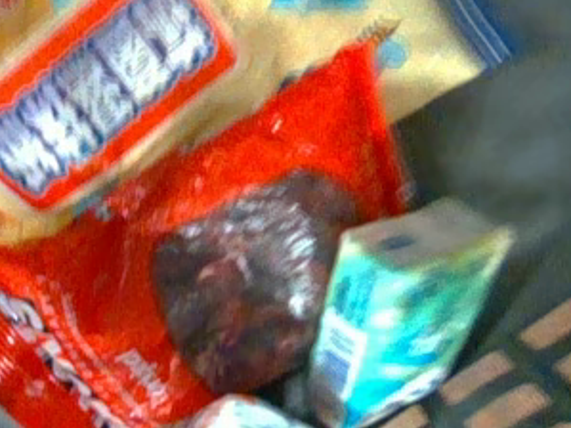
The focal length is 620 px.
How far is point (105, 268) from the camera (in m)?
0.20
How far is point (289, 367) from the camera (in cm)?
22.0
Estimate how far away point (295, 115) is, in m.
0.19
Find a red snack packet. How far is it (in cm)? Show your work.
Pixel: (60, 316)
Edge pixels: (138, 176), (270, 379)
Size in the image = √((270 - 138)² + (379 - 176)²) = 242 px
Physical size ≈ 8.3 cm
Distance from the camera = focal length × physical size / size in the image = 620 × 8.3 / 242 = 21.3 cm
